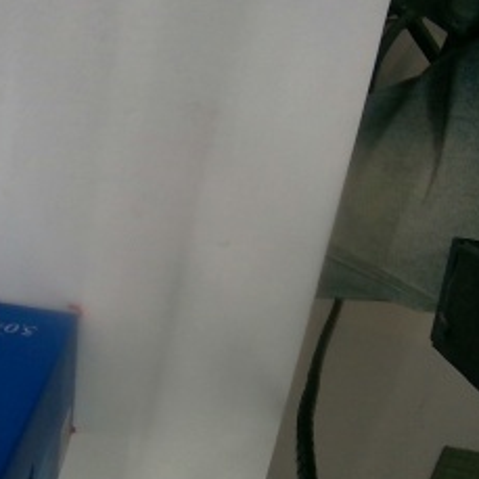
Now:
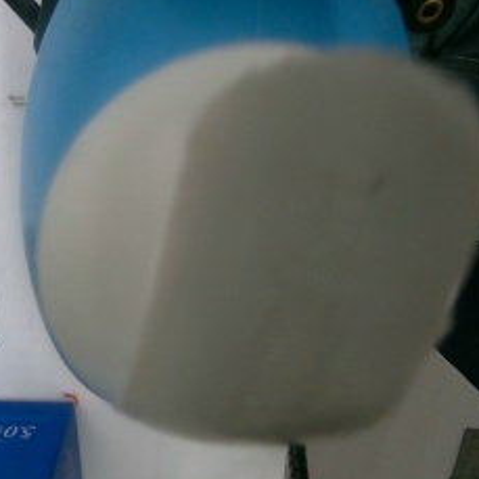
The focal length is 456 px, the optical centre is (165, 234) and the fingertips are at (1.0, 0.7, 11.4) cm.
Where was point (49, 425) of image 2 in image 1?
[51, 329]
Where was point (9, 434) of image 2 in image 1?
[9, 329]
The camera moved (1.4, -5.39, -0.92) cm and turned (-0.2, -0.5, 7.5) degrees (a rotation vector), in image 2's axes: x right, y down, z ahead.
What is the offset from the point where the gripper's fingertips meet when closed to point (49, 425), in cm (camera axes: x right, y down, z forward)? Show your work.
Same point in image 1: (51, 329)
Lens distortion: small
Corrected for the turn = (51, 329) rotated by (0.2, 0.5, -7.5) degrees = (69, 341)
Disparity in y = 341 - 425 = -84 px
Pixels from centre = 341 - 234 = 107 px
Depth = (focal length × move down - pixels from centre × move ahead) / disparity = (456 × (-5.39) - 107 × (-0.92)) / (-84) = (-2457.84 - (-98.44)) / (-84) = -2359.4 / (-84) = 28.1 cm
Right of the camera = (x - centre x) × depth / focal length = (49 - 165) × 28.1 / 456 = -7.1 cm
Down from the camera = (y - centre y) × depth / focal length = (425 - 234) × 28.1 / 456 = 11.8 cm
From the fingertips = (right, down, depth) - fingertips = (-7.1, 11.8, 28.1) - (1.0, 0.7, 11.4) = (-8.1, 11.1, 16.7) cm
Is that point where the fingertips would close? no
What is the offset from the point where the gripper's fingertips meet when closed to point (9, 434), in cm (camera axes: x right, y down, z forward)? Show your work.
Same point in image 1: (9, 329)
Lens distortion: small
Corrected for the turn = (9, 329) rotated by (0.2, 0.5, -7.5) degrees = (27, 346)
Disparity in y = 346 - 434 = -88 px
Pixels from centre = 346 - 234 = 112 px
Depth = (focal length × move down - pixels from centre × move ahead) / disparity = (456 × (-5.39) - 112 × (-0.92)) / (-88) = (-2457.84 - (-103.04)) / (-88) = -2354.8 / (-88) = 26.8 cm
Right of the camera = (x - centre x) × depth / focal length = (9 - 165) × 26.8 / 456 = -9.2 cm
Down from the camera = (y - centre y) × depth / focal length = (434 - 234) × 26.8 / 456 = 11.8 cm
From the fingertips = (right, down, depth) - fingertips = (-9.2, 11.8, 26.8) - (1.0, 0.7, 11.4) = (-10.2, 11.1, 15.4) cm
Is that point where the fingertips would close? no
